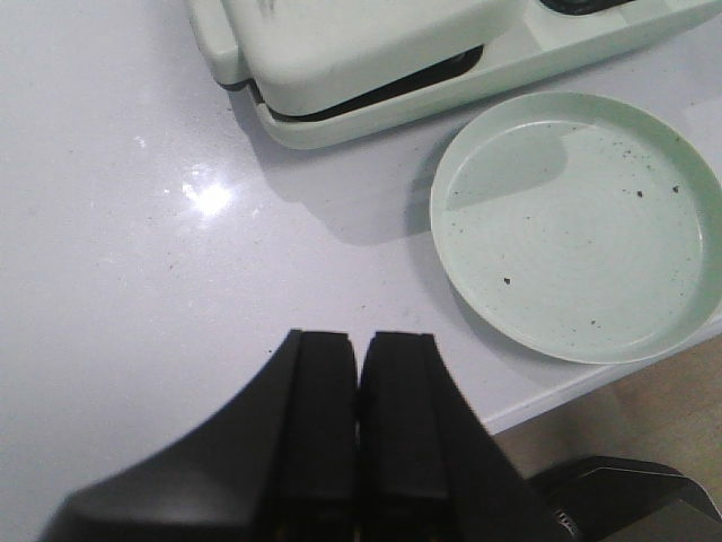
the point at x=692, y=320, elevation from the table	1.5 cm.
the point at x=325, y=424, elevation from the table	24.7 cm.
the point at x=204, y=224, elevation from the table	0.0 cm.
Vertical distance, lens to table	33.5 cm.
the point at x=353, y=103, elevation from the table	6.2 cm.
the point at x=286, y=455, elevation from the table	25.3 cm.
